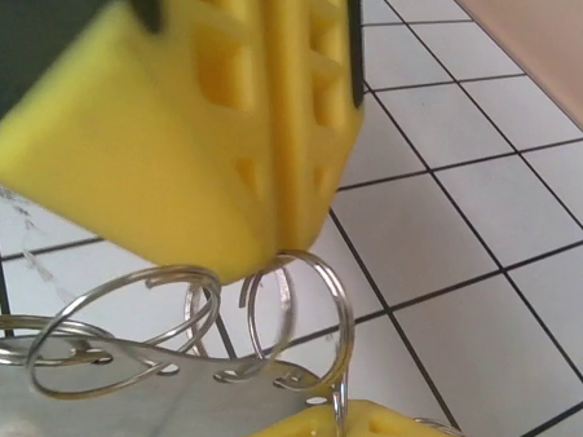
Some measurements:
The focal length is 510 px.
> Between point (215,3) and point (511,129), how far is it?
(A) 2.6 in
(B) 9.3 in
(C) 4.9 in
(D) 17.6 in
(D) 17.6 in
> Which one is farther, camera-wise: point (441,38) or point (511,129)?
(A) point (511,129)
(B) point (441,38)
(B) point (441,38)
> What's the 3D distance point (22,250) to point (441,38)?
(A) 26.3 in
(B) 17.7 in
(B) 17.7 in
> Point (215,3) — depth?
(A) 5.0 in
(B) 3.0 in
(B) 3.0 in
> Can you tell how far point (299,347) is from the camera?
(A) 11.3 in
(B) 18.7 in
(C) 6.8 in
(A) 11.3 in
